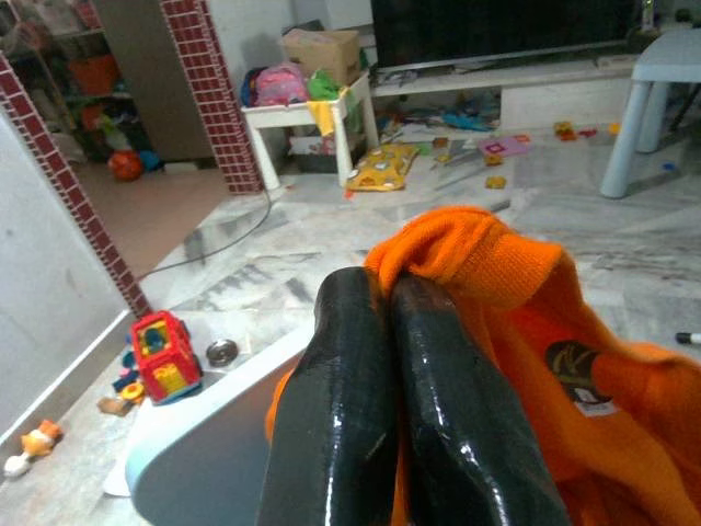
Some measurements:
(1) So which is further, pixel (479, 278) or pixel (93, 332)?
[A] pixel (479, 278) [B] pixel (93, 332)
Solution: [B] pixel (93, 332)
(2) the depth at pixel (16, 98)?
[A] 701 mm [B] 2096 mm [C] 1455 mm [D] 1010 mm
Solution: [D] 1010 mm
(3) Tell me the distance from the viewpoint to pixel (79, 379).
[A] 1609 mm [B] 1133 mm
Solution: [B] 1133 mm
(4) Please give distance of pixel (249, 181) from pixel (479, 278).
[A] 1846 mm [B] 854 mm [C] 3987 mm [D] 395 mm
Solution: [A] 1846 mm
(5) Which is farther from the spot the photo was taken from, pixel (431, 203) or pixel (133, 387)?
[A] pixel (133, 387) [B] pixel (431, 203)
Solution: [B] pixel (431, 203)
